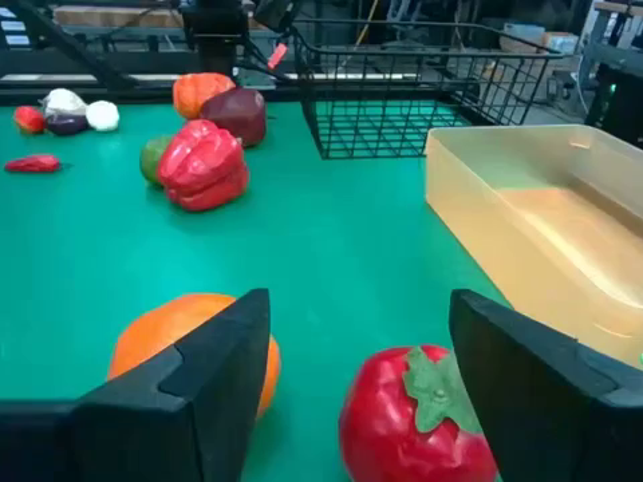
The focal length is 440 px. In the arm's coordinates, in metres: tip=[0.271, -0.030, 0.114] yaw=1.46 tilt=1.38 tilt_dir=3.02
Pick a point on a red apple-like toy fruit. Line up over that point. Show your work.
Red apple-like toy fruit: pixel (421, 413)
Going straight down, the gripper lands: below the image
Error right in the image ≈ 0.026 m
Error up in the image ≈ 0.018 m
Image right, in the arm's axes = (cos(yaw), sin(yaw)) = (cos(1.46), sin(1.46)) = (0.111, 0.994)
Image up, in the arm's axes = (-sin(yaw), cos(yaw)) = (-0.994, 0.111)
Move = error right · image right + error up · image up = 0.026 · (0.111, 0.994) + 0.018 · (-0.994, 0.111) = (-0.015, 0.028) m
Target = tip + move = (0.271, -0.030) + (-0.015, 0.028) = (0.256, -0.002) m
Distance to move = √((-0.015)² + 0.028²) = 0.032 m
Lined up before the move (within 0.02 m)? 0.032 ≥ 0.02, so no
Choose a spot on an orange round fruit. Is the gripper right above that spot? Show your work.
Orange round fruit: pixel (164, 330)
Going straight down, the gripper lands: below the image
Error right in the image ≈ -0.077 m
Error up in the image ≈ 0.053 m
Image right, in the arm's axes = (cos(yaw), sin(yaw)) = (cos(1.46), sin(1.46)) = (0.111, 0.994)
Image up, in the arm's axes = (-sin(yaw), cos(yaw)) = (-0.994, 0.111)
Move = error right · image right + error up · image up = -0.077 · (0.111, 0.994) + 0.053 · (-0.994, 0.111) = (-0.061, -0.071) m
Target = tip + move = (0.271, -0.030) + (-0.061, -0.071) = (0.210, -0.101) m
Distance to move = √((-0.061)² + (-0.071)²) = 0.094 m
Lined up (within 0.02 m)? 0.094 ≥ 0.02, so no
